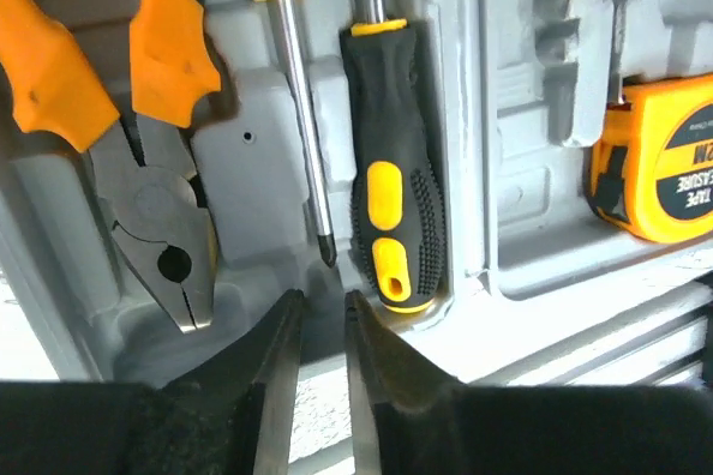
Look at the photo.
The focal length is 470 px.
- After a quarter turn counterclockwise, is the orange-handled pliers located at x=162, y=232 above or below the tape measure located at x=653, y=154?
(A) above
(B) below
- (B)
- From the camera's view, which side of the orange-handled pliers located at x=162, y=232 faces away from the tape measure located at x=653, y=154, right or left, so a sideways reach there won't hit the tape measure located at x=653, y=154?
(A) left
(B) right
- (A)
